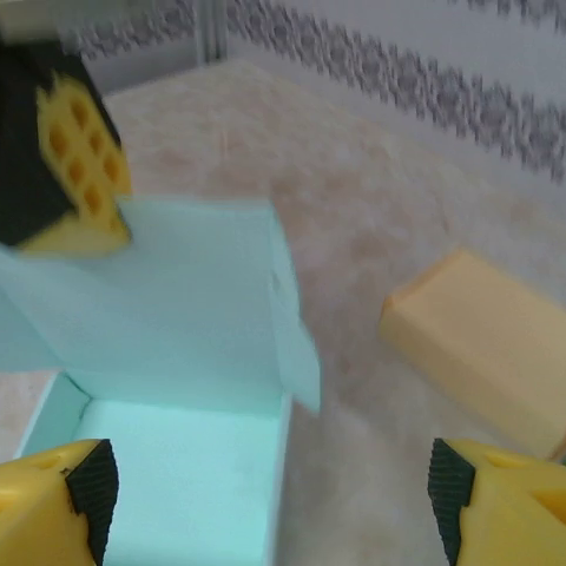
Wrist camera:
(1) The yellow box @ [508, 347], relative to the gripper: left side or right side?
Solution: Easy: right.
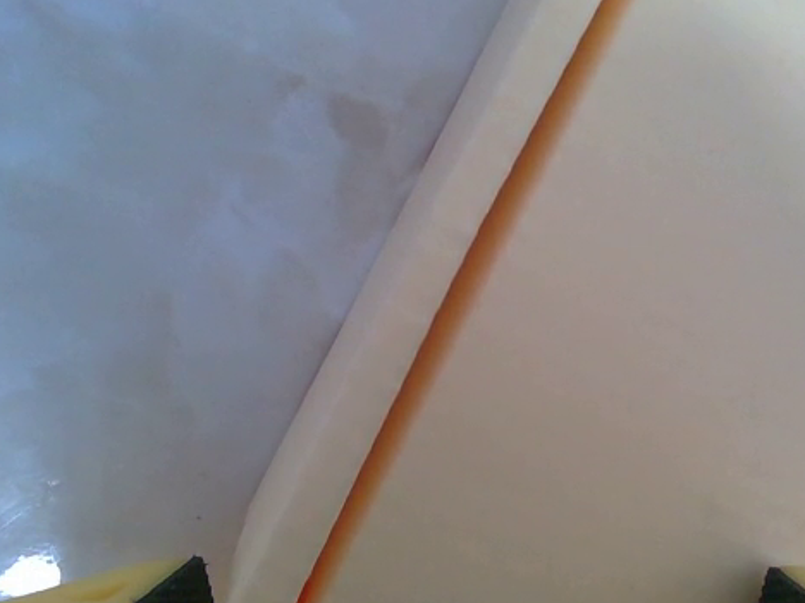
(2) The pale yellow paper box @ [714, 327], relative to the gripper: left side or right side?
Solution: Easy: right.
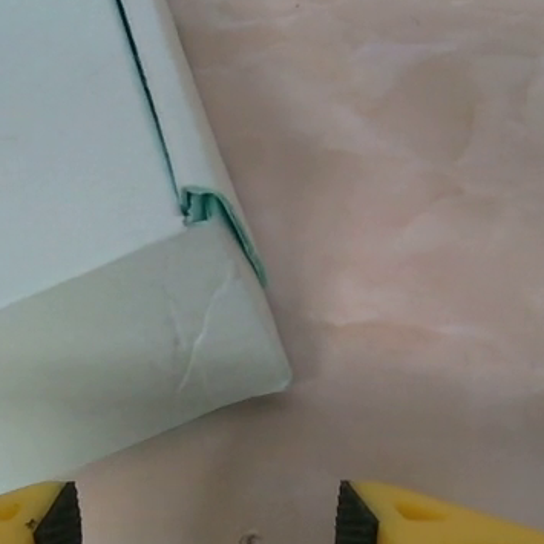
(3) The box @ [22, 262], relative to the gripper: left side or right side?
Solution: Easy: left.
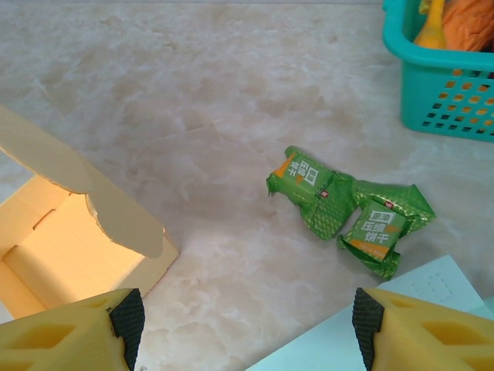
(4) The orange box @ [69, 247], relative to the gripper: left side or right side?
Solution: Easy: left.
